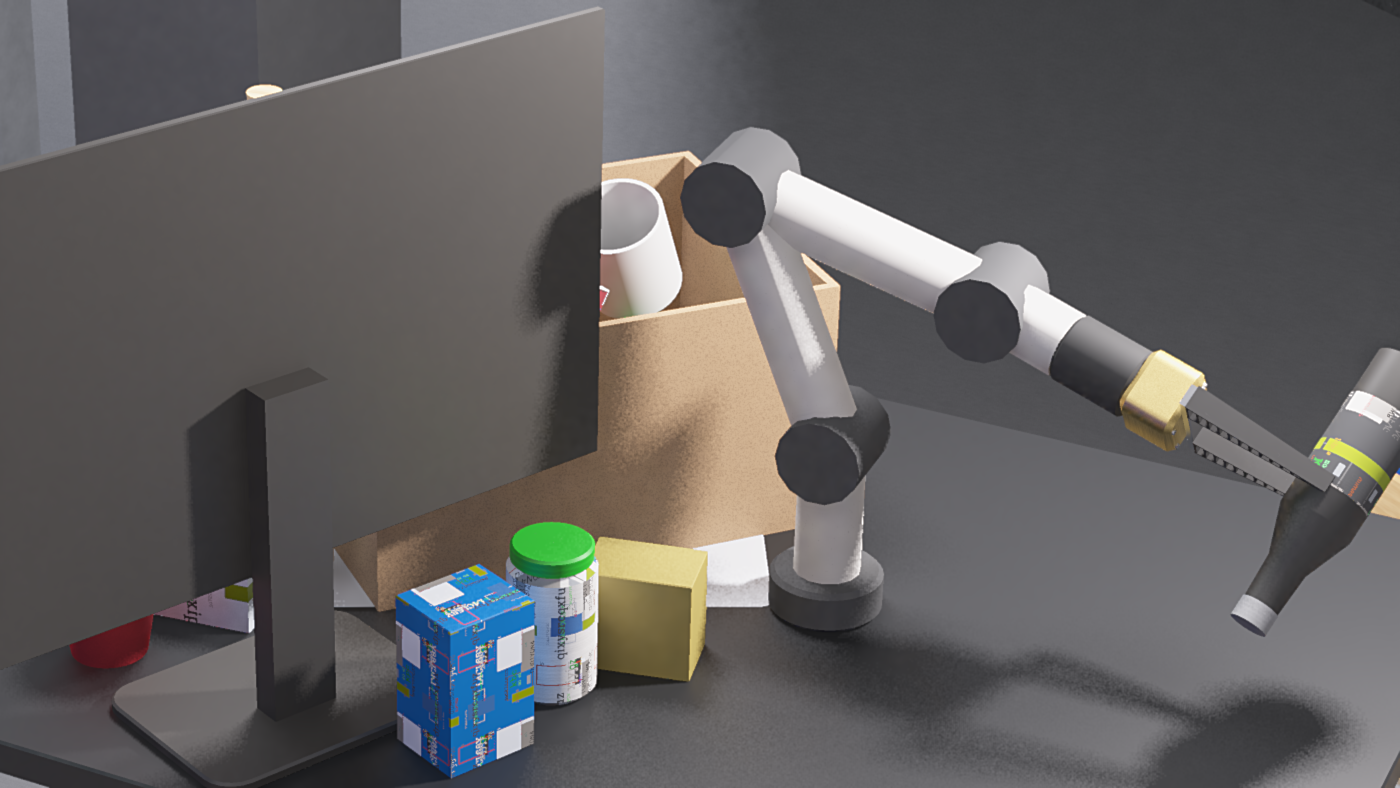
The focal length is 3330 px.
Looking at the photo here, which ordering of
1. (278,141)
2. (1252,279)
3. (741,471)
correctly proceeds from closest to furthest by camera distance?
(278,141) < (741,471) < (1252,279)

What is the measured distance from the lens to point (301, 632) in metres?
2.474

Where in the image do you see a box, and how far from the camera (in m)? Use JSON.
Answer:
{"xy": [650, 608], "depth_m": 2.554}

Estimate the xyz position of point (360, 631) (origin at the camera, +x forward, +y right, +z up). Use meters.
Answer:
(2.610, -0.266, -0.186)

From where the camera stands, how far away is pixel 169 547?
239.5 centimetres

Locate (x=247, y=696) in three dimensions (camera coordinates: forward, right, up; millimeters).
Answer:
(2521, -342, -229)

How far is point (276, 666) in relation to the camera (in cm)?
247.0

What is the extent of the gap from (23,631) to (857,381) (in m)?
2.356

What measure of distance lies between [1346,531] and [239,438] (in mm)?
811

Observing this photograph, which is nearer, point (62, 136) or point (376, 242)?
point (376, 242)

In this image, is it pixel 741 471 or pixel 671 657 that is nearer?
pixel 671 657

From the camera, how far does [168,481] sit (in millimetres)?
2372

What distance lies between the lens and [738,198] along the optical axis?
8.253 feet

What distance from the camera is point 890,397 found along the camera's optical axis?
454.0 centimetres

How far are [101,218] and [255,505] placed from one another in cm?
27.6

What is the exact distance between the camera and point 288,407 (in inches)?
93.90

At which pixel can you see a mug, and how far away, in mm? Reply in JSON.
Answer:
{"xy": [636, 251], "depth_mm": 2745}

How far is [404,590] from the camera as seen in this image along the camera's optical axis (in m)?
2.659

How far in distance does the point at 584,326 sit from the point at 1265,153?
9.688 ft
